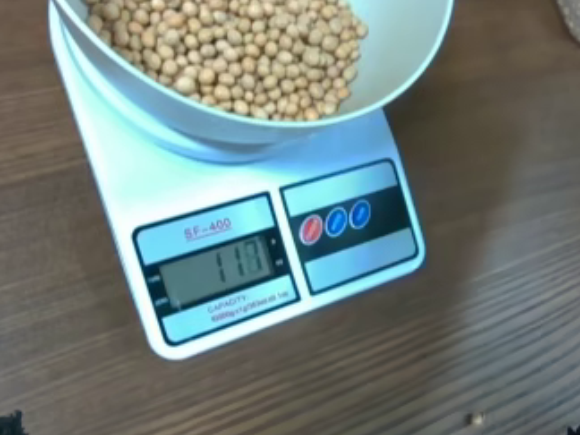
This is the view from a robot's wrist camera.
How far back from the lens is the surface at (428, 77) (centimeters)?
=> 35.7
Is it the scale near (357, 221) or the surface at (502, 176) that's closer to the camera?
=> scale near (357, 221)
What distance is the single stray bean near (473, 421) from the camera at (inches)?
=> 12.3
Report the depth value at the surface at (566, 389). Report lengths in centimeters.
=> 33.8
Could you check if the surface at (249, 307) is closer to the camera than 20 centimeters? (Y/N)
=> N.
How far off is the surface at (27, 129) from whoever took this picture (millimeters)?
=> 276
